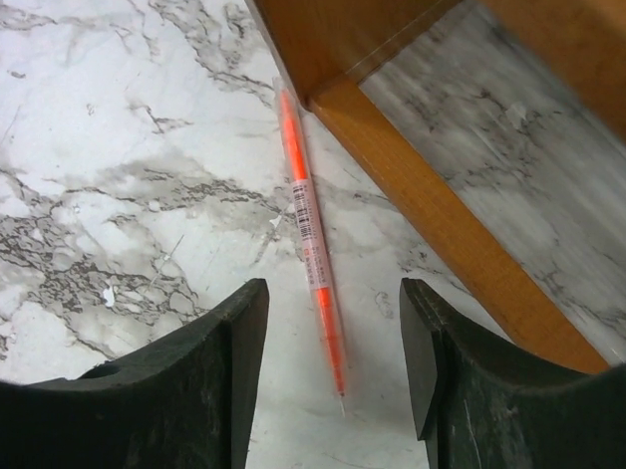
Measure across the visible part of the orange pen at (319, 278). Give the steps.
Actual size ~ 14.7 cm
Edge pixels: (280, 82), (343, 395)
Apparent size = sqrt((343 - 280)**2 + (395 - 82)**2) = 319 px
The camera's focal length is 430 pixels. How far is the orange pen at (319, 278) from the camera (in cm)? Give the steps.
Distance = focal length * actual size / apparent size = 430 * 14.7 / 319 = 19.8 cm
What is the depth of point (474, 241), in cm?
16.9
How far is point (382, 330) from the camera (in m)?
0.188
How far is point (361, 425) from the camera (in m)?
0.183
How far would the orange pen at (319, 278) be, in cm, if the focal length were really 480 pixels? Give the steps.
Distance = focal length * actual size / apparent size = 480 * 14.7 / 319 = 22.1 cm
